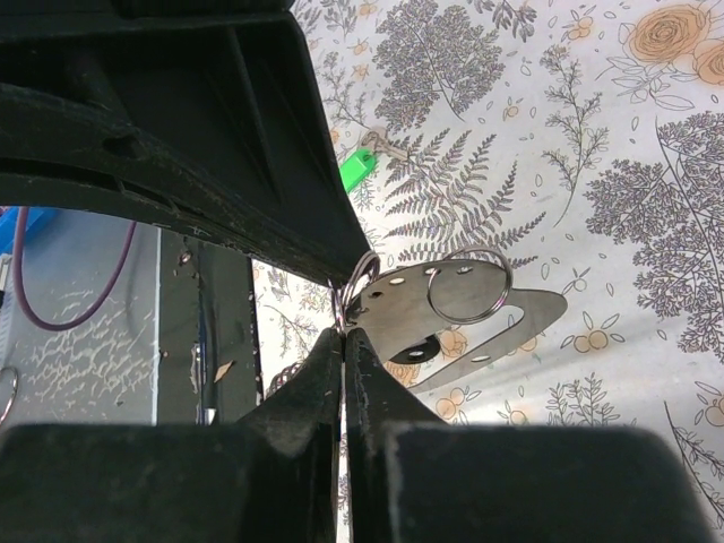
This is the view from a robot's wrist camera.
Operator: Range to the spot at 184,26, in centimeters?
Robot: It's roughly 11.7 cm from the lens.
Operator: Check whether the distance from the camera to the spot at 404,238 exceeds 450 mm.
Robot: No
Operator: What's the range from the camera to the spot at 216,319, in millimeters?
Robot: Its depth is about 428 mm.
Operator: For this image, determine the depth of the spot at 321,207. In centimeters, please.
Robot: Maybe 15.0 cm.
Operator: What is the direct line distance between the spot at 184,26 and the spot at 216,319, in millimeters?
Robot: It's about 339 mm.
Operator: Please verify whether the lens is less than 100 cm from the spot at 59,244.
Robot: Yes
